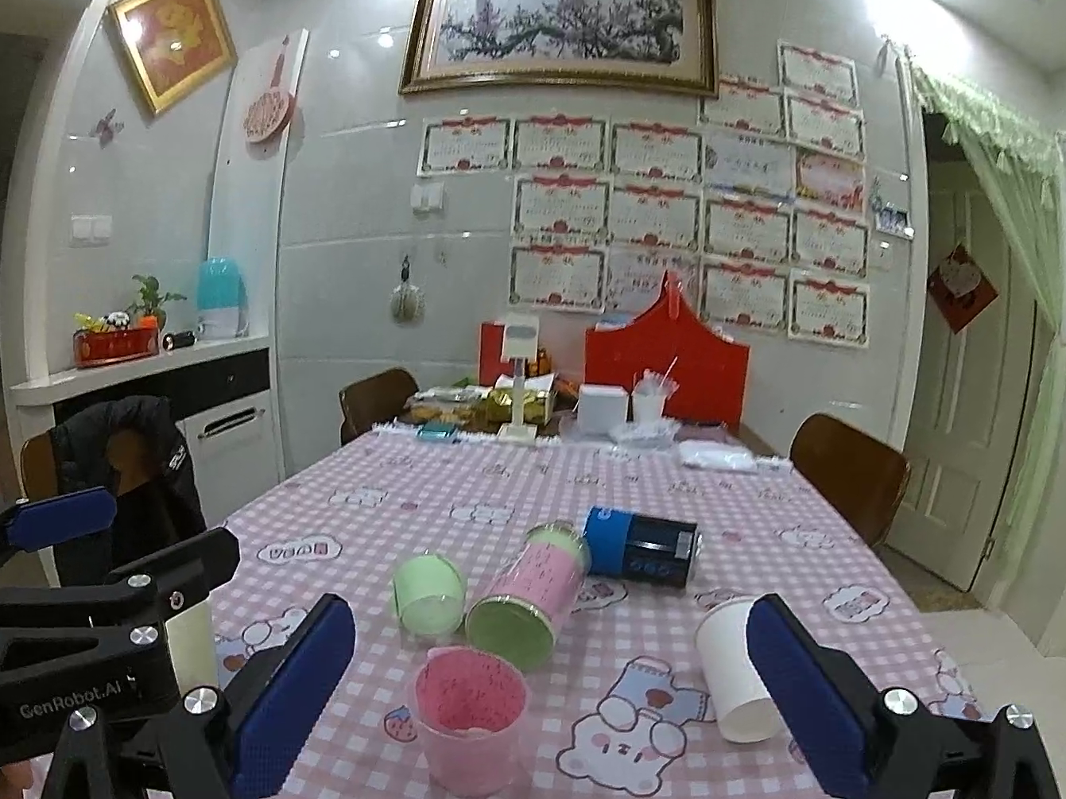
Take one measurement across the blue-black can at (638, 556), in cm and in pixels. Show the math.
Real span ≈ 6.3 cm
Endpoints: (635, 580), (645, 515)
Apparent span = √((645 − 635)² + (580 − 515)²) = 66 px
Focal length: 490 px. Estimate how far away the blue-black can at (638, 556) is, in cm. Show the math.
Distance from the camera = focal length × real span / apparent span = 490 × 6.3 / 66 = 46.8 cm
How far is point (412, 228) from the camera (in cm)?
133.2
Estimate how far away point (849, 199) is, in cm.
112.9
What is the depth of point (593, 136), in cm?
118.7
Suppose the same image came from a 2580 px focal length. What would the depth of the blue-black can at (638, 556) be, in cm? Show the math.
Distance from the camera = focal length × real span / apparent span = 2580 × 6.3 / 66 = 246.3 cm
